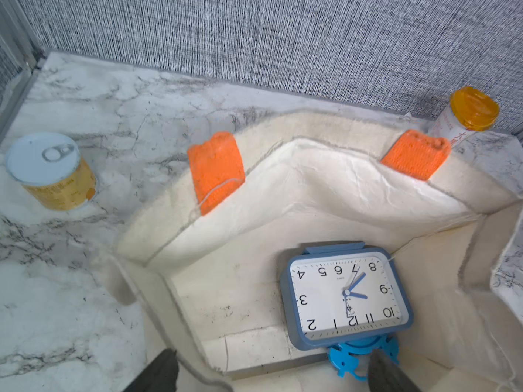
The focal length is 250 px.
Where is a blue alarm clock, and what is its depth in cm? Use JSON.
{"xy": [345, 301], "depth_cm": 29.0}
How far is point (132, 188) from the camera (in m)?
0.371
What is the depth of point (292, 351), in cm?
32.5
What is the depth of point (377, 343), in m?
0.305
